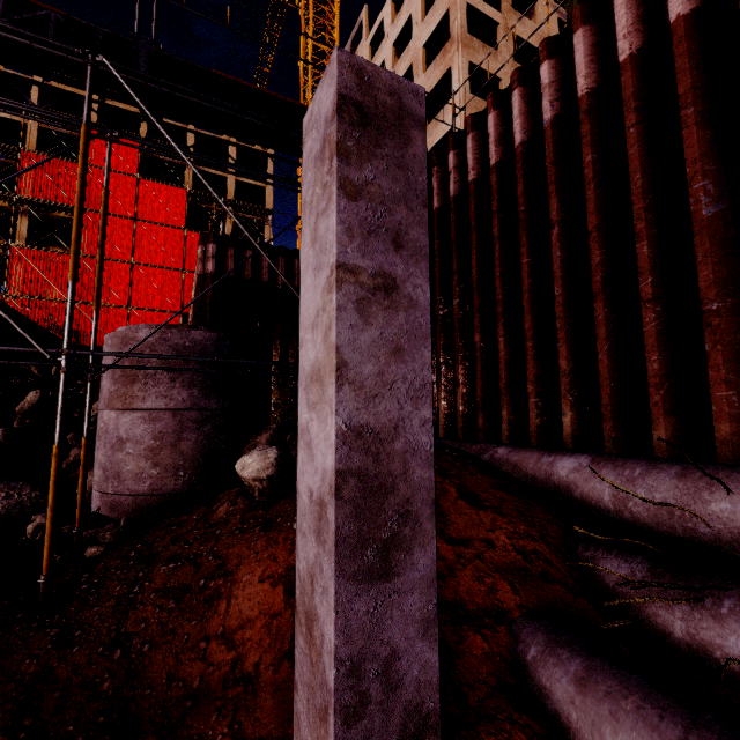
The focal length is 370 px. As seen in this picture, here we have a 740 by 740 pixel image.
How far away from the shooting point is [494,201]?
5910mm

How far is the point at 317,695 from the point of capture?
184cm

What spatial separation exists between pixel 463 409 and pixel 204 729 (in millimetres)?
5011

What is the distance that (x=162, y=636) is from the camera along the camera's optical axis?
348 cm

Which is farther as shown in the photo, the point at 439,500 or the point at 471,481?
the point at 471,481

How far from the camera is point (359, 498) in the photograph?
6.00 feet

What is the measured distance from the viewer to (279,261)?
38.0 feet

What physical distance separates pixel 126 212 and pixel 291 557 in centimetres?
3861

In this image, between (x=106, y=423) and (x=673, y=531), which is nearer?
(x=673, y=531)

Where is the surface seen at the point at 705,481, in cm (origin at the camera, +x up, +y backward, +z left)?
(-87, -289, -263)

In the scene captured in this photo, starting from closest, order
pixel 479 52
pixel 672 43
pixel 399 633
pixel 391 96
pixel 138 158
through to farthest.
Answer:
pixel 399 633
pixel 391 96
pixel 672 43
pixel 479 52
pixel 138 158

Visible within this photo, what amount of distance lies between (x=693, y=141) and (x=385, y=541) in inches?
185

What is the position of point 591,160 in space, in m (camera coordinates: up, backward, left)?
(2.56, -4.52, -2.70)

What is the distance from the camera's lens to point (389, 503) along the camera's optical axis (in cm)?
190

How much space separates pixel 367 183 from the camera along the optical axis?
2.04 meters

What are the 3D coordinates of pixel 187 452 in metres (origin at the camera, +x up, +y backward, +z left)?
(-1.51, -6.75, 3.32)

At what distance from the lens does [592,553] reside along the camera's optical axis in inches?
122

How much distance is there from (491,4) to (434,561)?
38.2 m

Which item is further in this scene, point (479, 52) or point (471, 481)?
point (479, 52)

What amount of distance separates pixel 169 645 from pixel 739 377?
18.7ft

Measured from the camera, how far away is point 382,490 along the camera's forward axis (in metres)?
1.89

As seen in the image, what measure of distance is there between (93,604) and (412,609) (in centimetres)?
398

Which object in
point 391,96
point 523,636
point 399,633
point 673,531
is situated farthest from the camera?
point 673,531
